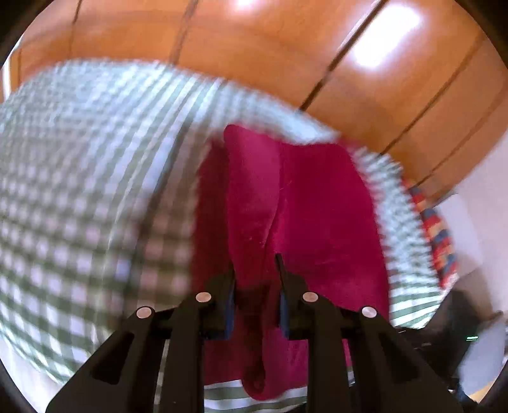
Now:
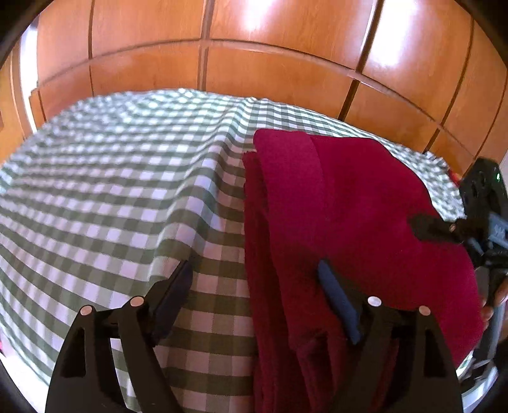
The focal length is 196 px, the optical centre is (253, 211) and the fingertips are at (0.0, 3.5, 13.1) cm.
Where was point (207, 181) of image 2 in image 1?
[160, 165]
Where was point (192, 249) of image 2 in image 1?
[143, 225]
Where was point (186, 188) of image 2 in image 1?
[140, 175]
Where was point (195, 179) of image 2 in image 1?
[149, 166]
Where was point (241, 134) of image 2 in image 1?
[199, 118]
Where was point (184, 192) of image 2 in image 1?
[139, 178]
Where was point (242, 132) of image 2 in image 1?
[201, 117]
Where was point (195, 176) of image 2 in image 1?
[149, 163]
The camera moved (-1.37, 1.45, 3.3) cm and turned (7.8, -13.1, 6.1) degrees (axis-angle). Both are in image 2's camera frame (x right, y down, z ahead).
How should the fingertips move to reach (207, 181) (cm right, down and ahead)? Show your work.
Match in image 1: (160, 165)
Lens distortion: too large to triangulate
Depth by eye: about 18.0 cm
Right of the camera = (x - centre x) * depth / focal length = (207 - 253) * 18.0 / 196 = -4.2 cm
Down from the camera = (y - centre y) * depth / focal length = (181 - 211) * 18.0 / 196 = -2.8 cm
From the fingertips = (right, down, depth) - fingertips = (-4.2, -2.8, 18.0) - (0.0, 3.5, 13.1) = (-4.2, -6.3, 4.9) cm
Would the fingertips close on that exact spot? no
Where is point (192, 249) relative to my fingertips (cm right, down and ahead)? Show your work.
Match in image 1: (143, 225)
Lens distortion: too large to triangulate
Depth by eye: about 13.9 cm
Right of the camera: about -4.5 cm
Down from the camera: about 2.8 cm
From the fingertips = (right, down, depth) - fingertips = (-4.5, 2.8, 13.9) - (0.0, 3.5, 13.1) = (-4.5, -0.7, 0.8) cm
Would the fingertips close on that exact spot? maybe
